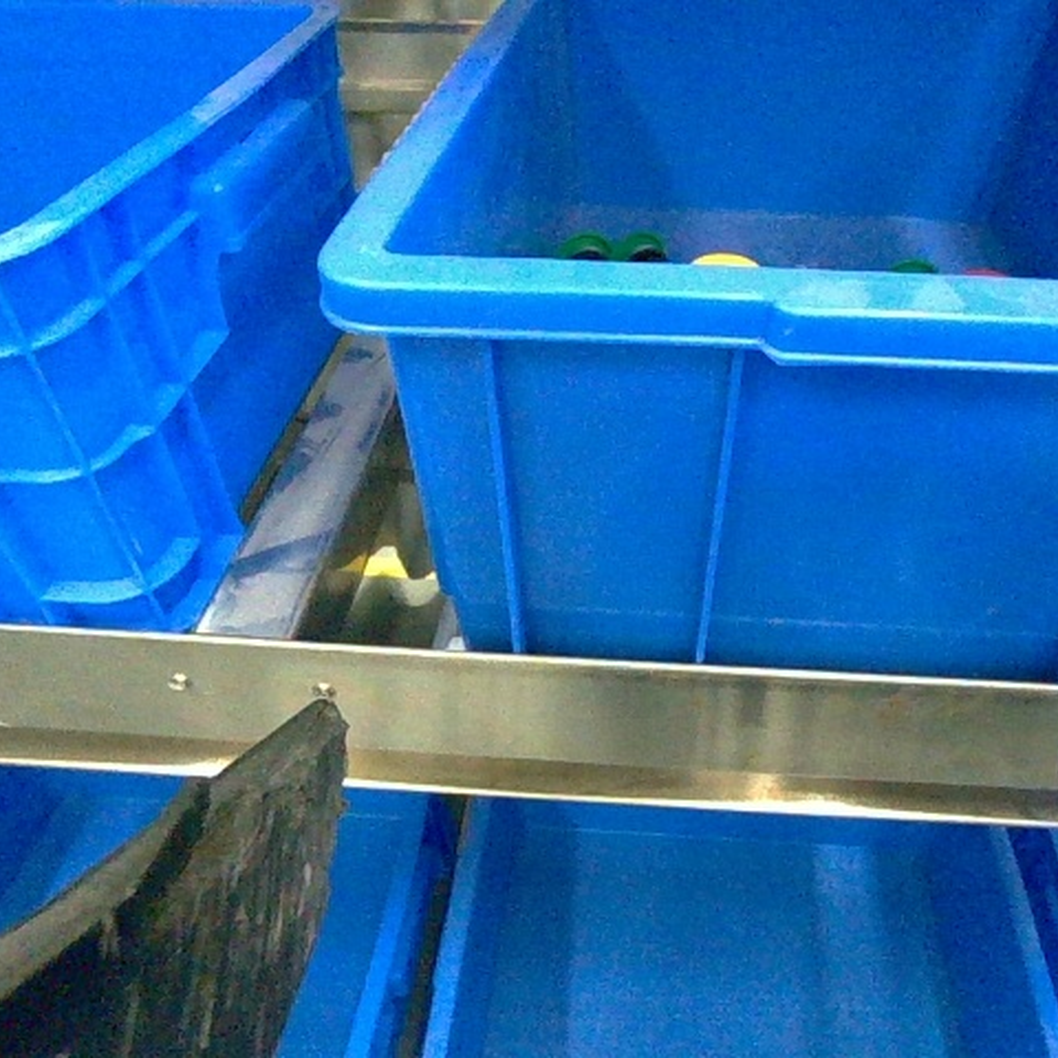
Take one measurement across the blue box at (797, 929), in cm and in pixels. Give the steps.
True size ≈ 42.4 cm
Edges: (446, 929), (1032, 929)
Size in the image = 1032 - 446 = 586 px
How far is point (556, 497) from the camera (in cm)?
26.5
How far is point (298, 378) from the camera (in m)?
0.43
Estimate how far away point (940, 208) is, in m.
0.63
